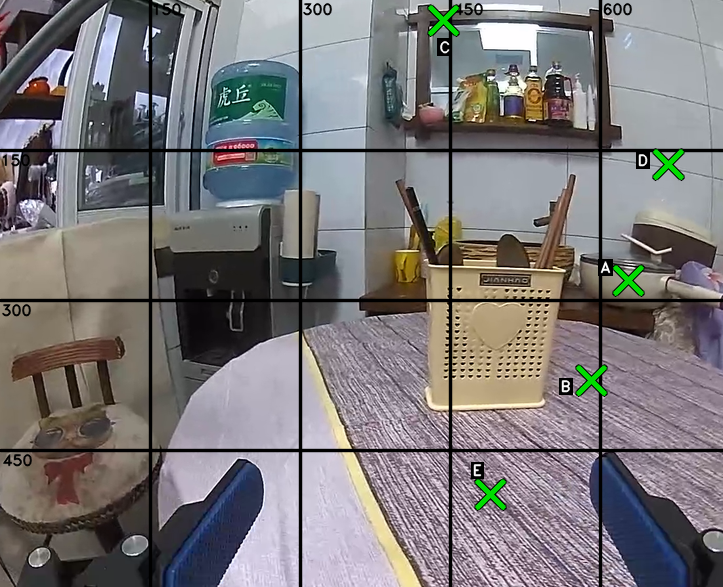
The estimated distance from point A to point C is 1177 millimeters.
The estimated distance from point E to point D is 1456 millimeters.
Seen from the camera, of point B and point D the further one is point D.
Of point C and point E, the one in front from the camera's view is point E.
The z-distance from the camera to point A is 835 millimeters.
